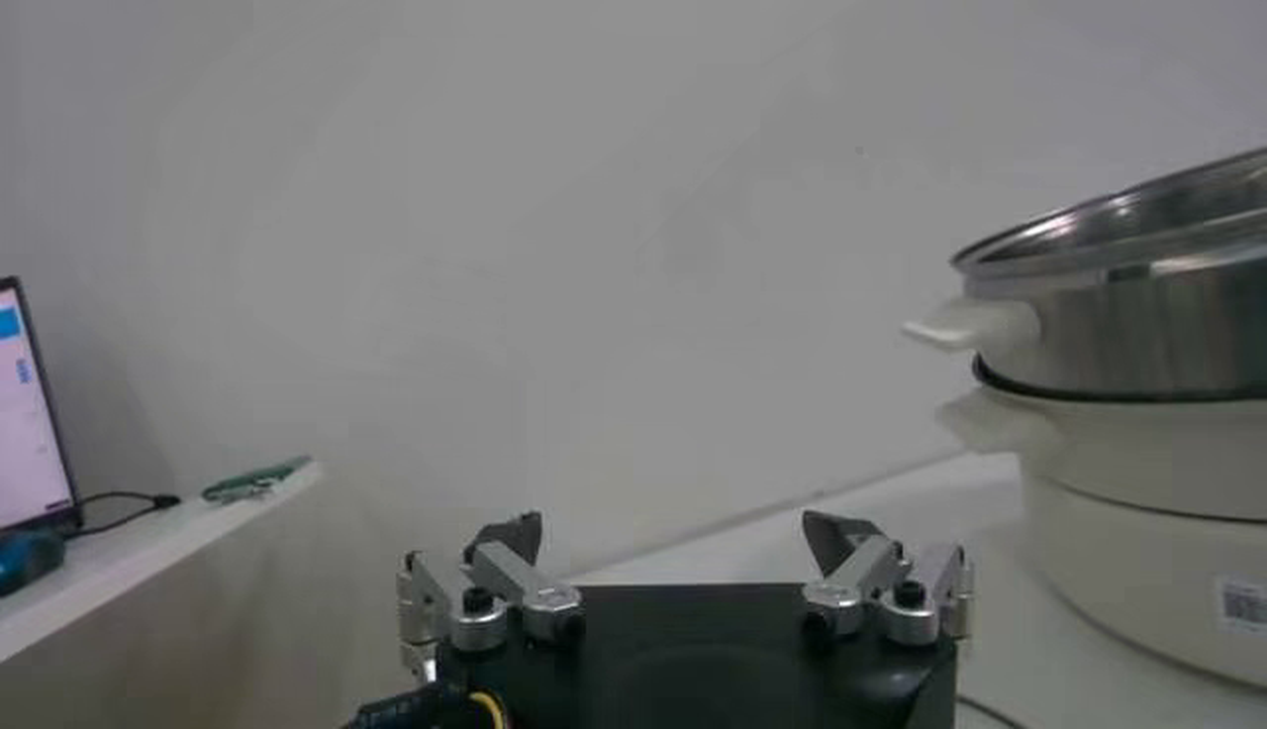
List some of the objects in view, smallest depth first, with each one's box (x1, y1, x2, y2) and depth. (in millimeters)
- stainless steel steamer pot: [907, 149, 1267, 402]; 270 mm
- white electric cooker: [907, 151, 1267, 685]; 289 mm
- laptop: [0, 277, 79, 531]; 608 mm

